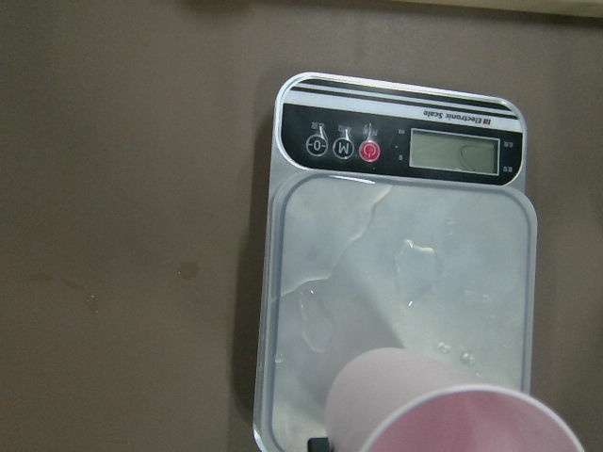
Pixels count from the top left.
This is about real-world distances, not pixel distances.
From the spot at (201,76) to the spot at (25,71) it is 9 centimeters.
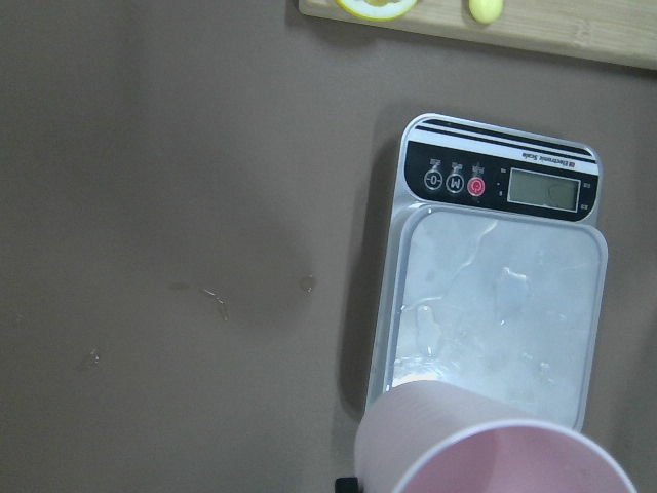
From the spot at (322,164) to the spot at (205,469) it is 19 centimeters.
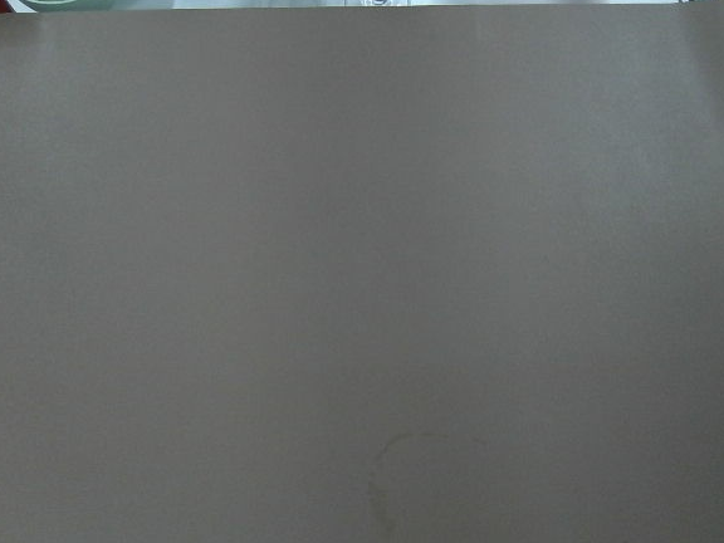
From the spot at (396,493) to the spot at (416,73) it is 34 centimeters.
